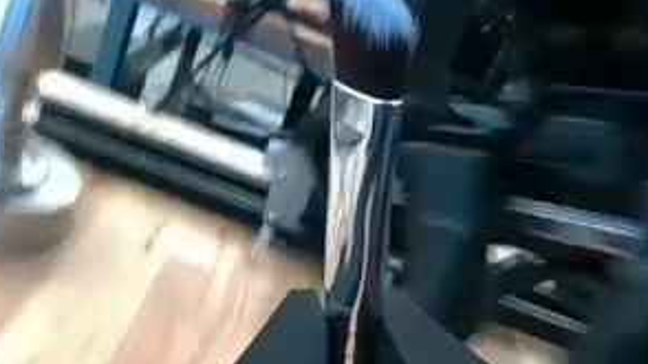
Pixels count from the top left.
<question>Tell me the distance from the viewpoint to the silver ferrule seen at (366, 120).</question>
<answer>0.089 meters</answer>
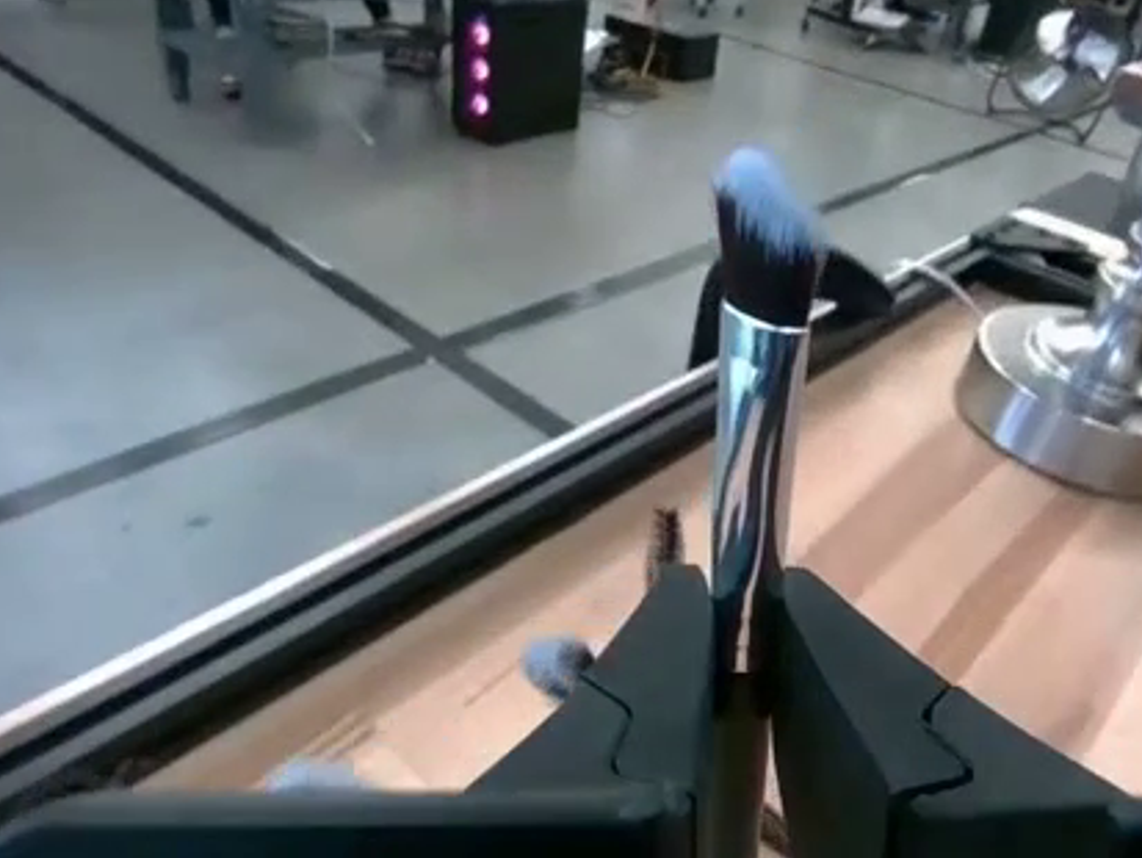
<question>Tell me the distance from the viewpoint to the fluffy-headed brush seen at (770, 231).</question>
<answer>0.083 meters</answer>
